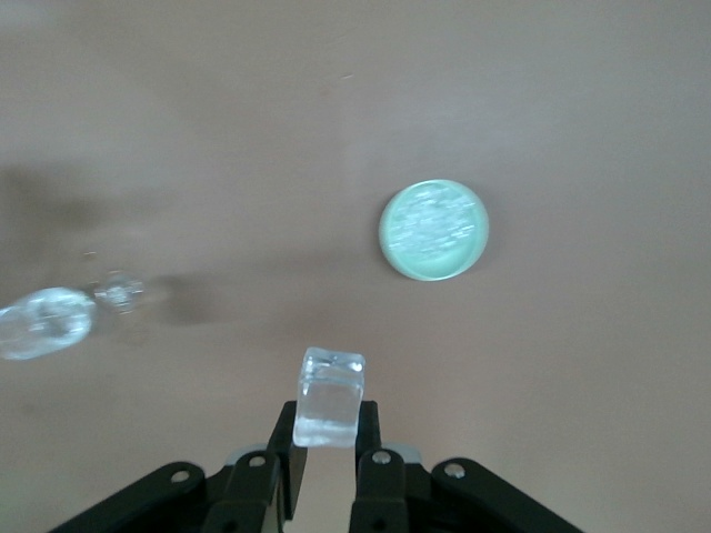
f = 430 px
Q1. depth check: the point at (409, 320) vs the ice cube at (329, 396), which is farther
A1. The point at (409, 320).

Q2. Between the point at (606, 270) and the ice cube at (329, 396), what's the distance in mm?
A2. 606 mm.

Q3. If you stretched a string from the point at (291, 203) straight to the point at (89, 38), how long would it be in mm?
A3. 364 mm.

